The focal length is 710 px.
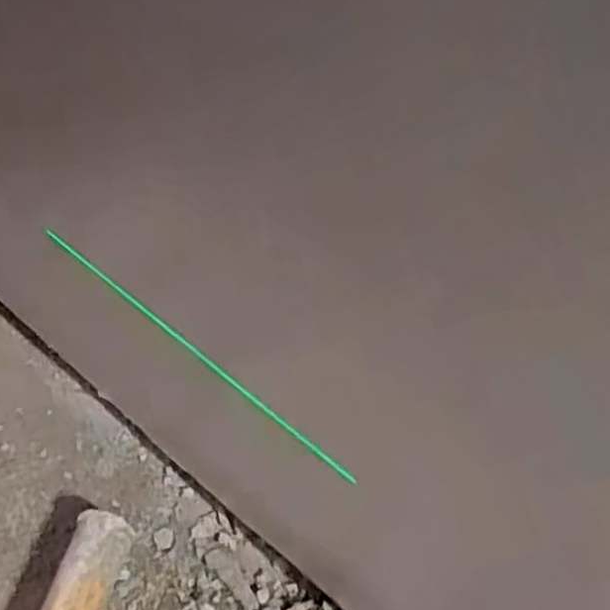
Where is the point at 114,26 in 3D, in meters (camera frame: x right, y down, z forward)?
(-0.092, -0.135, 0.325)

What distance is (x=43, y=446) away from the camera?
0.450 meters

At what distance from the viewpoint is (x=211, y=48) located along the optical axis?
0.375 m

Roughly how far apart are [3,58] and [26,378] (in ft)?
0.733

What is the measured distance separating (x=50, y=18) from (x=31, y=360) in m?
0.254

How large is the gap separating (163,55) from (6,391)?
0.824 feet

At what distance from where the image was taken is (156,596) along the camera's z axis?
1.355 ft

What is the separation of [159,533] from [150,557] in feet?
0.045

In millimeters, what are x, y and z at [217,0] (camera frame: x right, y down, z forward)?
(-42, -146, 325)

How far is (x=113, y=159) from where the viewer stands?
0.470 metres

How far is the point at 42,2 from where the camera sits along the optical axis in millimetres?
287

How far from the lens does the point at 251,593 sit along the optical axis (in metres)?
0.417

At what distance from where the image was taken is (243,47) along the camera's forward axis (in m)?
0.382

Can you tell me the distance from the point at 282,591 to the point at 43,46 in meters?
0.325

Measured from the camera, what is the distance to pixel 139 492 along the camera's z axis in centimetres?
44.4

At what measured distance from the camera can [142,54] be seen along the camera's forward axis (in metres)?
0.363

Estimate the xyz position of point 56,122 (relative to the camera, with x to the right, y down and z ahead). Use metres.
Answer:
(-0.154, -0.114, 0.419)
